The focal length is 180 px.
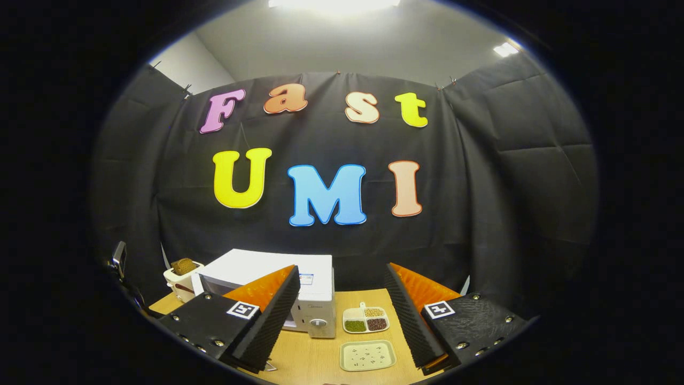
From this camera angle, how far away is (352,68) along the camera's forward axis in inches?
32.36

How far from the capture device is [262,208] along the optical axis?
703 millimetres

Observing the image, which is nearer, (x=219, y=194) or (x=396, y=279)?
(x=396, y=279)

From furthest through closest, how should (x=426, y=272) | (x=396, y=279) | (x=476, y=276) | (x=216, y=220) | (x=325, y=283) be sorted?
(x=426, y=272) → (x=216, y=220) → (x=476, y=276) → (x=325, y=283) → (x=396, y=279)

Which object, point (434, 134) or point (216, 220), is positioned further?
point (434, 134)

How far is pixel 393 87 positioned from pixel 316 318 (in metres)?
1.273

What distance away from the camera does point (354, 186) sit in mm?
762

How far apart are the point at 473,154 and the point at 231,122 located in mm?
1242

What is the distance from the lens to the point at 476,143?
624 mm

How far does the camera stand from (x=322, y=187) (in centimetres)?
74.7

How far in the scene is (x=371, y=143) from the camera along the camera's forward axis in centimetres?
78.1

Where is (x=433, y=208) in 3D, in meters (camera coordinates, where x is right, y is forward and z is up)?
(0.463, 0.792, -0.074)

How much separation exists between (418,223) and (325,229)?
453 millimetres

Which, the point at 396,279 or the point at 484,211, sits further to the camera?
the point at 484,211

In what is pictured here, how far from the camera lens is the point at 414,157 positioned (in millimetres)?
796

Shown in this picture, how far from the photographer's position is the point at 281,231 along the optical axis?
716 millimetres

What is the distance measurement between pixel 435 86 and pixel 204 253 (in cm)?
185.2

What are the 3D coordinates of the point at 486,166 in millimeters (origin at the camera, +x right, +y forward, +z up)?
(671, 576, 157)

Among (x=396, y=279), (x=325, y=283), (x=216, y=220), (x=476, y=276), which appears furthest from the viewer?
(x=216, y=220)

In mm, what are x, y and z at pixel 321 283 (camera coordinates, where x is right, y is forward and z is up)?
(-54, 385, -258)

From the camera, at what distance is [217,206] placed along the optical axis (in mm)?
657

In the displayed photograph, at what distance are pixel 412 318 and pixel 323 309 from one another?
0.353 metres

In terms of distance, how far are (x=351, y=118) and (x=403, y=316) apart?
873 millimetres
